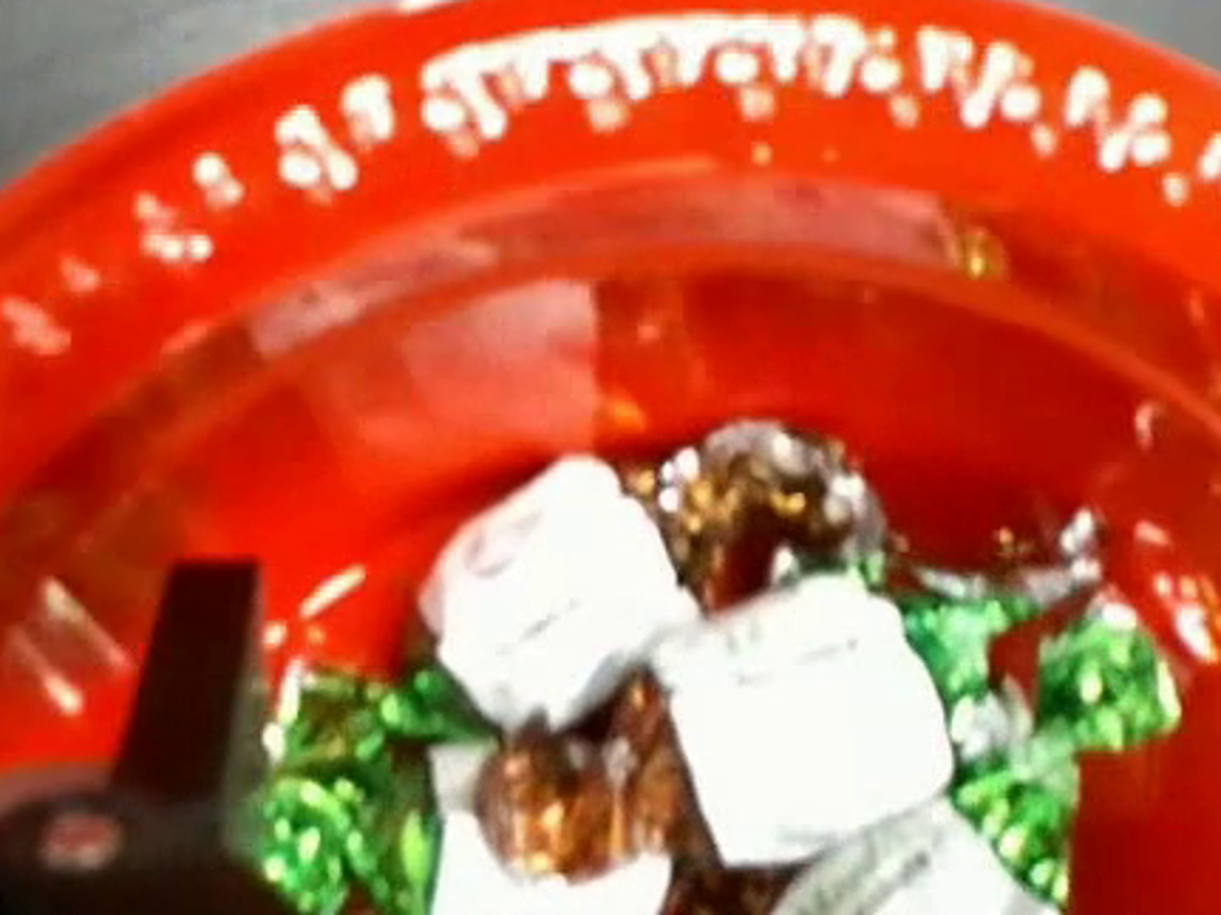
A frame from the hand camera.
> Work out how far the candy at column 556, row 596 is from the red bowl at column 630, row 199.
The actual distance between the candy at column 556, row 596 and the red bowl at column 630, row 199 is close to 4.7 cm.
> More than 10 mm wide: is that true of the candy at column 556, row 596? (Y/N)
Y
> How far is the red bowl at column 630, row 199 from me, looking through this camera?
The range from the camera to the red bowl at column 630, row 199 is 14.6 cm.
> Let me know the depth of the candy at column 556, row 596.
The distance from the camera to the candy at column 556, row 596 is 18.1 cm.
